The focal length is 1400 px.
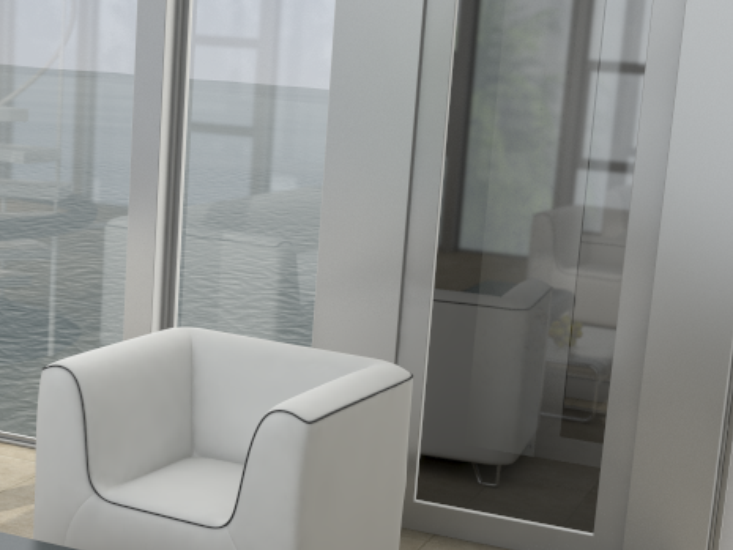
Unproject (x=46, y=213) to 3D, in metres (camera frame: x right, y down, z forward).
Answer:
(-1.19, -0.23, 5.15)

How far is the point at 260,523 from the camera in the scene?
3.41 metres

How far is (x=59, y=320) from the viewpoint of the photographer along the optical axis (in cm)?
518

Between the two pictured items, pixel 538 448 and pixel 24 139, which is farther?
pixel 24 139

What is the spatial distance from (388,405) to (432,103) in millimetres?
1159

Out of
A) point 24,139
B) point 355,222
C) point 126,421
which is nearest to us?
point 126,421

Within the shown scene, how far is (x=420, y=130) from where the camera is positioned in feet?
14.8

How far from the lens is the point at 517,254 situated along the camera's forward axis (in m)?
4.45

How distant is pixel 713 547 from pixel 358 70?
1.89 m

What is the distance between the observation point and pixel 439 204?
14.8ft

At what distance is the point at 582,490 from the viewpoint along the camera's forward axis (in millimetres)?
4473

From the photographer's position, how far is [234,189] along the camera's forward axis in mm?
4867

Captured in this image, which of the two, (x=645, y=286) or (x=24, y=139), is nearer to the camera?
(x=645, y=286)

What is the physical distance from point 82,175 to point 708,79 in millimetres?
2238

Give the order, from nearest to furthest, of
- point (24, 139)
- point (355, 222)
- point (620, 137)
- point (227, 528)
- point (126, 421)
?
point (227, 528), point (126, 421), point (620, 137), point (355, 222), point (24, 139)

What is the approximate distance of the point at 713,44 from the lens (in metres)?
4.14

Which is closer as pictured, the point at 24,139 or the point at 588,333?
the point at 588,333

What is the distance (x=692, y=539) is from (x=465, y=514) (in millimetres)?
731

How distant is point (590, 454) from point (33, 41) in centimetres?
247

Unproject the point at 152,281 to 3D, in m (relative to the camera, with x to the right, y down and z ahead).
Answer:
(-0.76, 0.02, 4.90)

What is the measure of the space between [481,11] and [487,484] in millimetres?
1517

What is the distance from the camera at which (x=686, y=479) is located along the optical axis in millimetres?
4323

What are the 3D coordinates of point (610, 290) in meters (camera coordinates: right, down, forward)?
(0.75, 0.05, 4.37)
